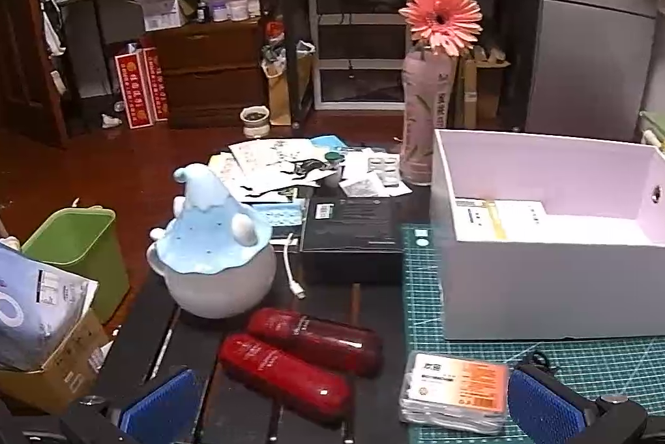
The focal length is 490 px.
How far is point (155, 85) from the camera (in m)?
2.034
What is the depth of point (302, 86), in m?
1.958
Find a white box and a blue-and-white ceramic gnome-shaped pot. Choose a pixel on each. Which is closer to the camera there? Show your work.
White box: pixel (607, 261), depth ≈ 36.8 cm
Blue-and-white ceramic gnome-shaped pot: pixel (216, 261), depth ≈ 41.1 cm
Depths: 36.8 < 41.1
Answer: white box
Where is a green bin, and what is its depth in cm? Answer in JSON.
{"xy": [75, 240], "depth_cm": 116.1}
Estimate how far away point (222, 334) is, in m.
0.447
